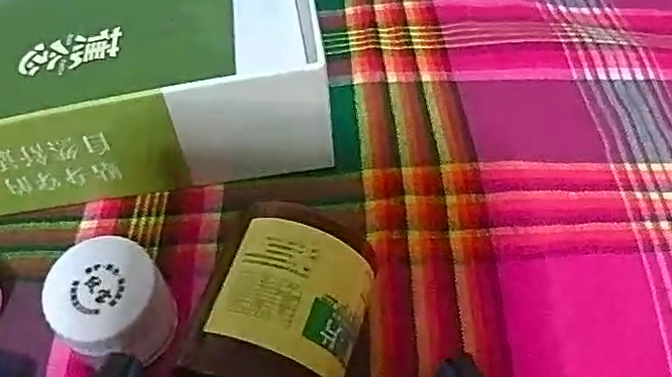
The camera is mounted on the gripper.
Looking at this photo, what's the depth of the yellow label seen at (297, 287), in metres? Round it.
approx. 0.11 metres
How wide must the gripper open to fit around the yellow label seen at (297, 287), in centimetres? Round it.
approx. 3 centimetres
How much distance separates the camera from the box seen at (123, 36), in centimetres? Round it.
approx. 21 centimetres
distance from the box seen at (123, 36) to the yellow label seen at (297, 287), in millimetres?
approx. 141 millimetres
